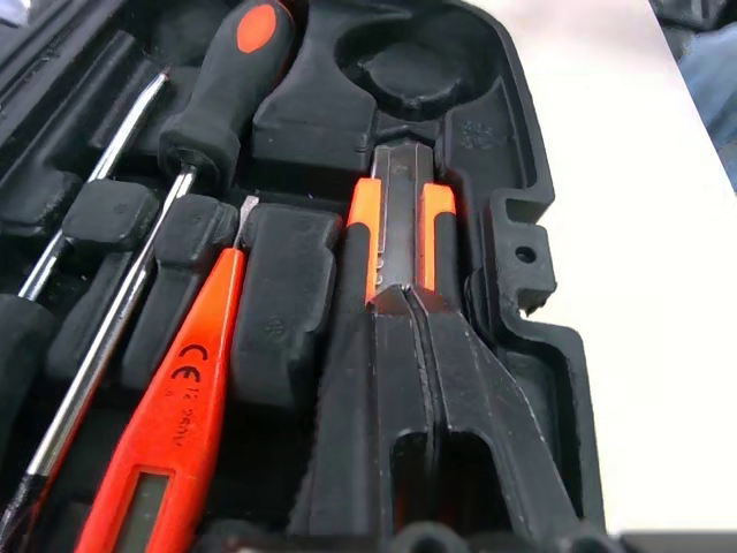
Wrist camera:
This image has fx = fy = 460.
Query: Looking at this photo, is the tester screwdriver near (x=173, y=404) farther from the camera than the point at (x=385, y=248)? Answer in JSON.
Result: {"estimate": false}
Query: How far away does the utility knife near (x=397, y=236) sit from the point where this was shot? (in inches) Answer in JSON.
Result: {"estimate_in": 4.5}
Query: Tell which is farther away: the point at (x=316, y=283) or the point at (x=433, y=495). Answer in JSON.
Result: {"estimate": "point at (x=316, y=283)"}
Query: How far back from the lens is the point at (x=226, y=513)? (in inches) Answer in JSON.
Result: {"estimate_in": 3.4}
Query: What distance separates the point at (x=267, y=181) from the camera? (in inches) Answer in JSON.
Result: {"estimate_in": 5.2}
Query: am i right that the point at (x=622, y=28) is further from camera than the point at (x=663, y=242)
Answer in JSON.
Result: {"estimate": true}
